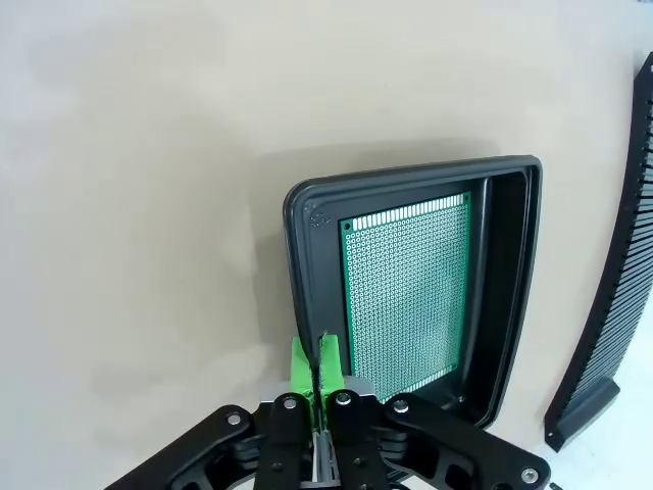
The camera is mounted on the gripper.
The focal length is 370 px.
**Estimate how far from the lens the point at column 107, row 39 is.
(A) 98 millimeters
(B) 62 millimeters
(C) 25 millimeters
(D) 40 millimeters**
A

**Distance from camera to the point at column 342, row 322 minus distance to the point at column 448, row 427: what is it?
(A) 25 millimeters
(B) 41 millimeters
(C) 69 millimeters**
C

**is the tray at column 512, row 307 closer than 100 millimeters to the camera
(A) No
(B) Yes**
A

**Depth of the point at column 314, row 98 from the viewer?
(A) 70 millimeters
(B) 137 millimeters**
B

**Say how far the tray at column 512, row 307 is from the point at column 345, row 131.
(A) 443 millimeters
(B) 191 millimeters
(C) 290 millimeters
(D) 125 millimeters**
D

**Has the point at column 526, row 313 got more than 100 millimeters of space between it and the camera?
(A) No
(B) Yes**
B

